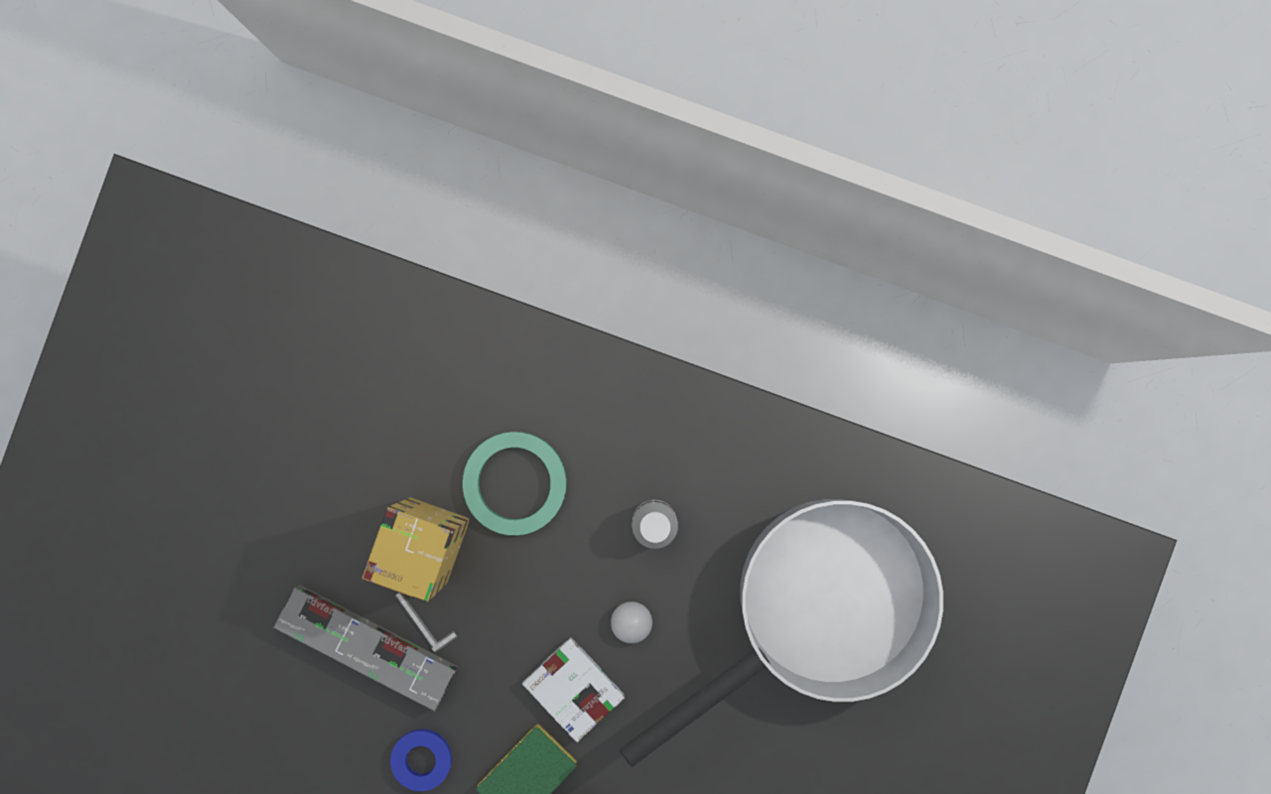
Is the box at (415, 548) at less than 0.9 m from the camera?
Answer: No
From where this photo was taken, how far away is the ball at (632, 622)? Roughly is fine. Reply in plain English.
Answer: Approximately 2.4 m.
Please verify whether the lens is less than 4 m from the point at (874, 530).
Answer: Yes
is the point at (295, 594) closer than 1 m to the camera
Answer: No
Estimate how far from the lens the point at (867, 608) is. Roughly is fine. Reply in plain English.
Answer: It's 2.4 m away.
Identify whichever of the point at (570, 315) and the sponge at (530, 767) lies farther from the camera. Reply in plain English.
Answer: The point at (570, 315), it's more distant.
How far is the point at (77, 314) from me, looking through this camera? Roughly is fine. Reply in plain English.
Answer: It's 2.4 m away.
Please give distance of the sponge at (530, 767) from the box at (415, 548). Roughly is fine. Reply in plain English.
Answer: roughly 0.3 m
